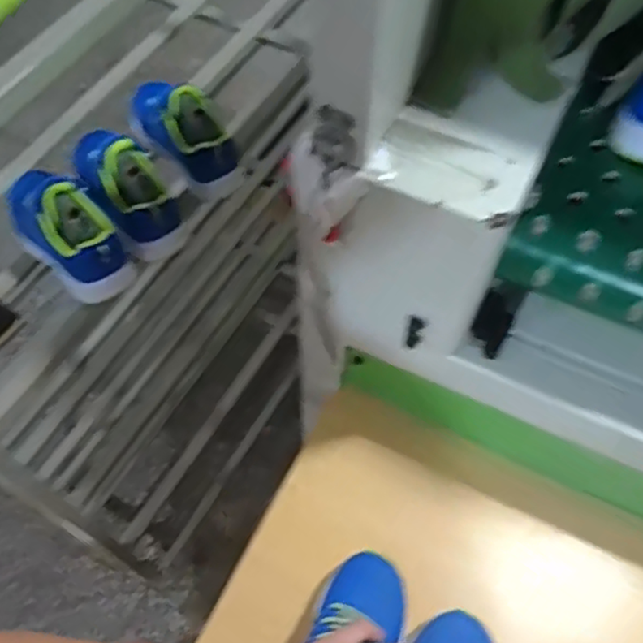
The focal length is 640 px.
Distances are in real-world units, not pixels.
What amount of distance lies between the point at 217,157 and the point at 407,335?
0.269 metres

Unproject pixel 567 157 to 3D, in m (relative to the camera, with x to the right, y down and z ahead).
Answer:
(0.189, -0.125, 0.507)

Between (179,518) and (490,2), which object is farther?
(179,518)

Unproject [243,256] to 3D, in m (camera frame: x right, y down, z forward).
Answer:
(-0.154, -0.127, 1.271)

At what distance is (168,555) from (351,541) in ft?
2.152

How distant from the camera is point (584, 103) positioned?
1.754 feet

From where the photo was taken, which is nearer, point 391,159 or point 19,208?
point 391,159

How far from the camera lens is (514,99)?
0.468 m

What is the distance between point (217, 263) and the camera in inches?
46.71

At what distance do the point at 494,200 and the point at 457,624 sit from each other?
1.144ft

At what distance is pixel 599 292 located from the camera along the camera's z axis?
0.468 m

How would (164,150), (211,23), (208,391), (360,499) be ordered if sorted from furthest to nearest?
1. (208,391)
2. (211,23)
3. (164,150)
4. (360,499)

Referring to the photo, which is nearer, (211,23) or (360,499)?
(360,499)

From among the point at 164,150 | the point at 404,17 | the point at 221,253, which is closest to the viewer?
the point at 404,17

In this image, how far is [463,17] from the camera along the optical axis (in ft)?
1.478

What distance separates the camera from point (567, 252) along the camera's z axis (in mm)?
470

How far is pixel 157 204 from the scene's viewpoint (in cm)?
58.7

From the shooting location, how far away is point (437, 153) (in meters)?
0.441

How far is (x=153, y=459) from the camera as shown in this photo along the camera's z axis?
134.7 centimetres

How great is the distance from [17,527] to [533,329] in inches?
45.95

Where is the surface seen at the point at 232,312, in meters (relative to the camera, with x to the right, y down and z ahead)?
(-0.190, -0.017, 1.364)

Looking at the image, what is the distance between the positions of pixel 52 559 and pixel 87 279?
0.907m

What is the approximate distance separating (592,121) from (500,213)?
181 mm
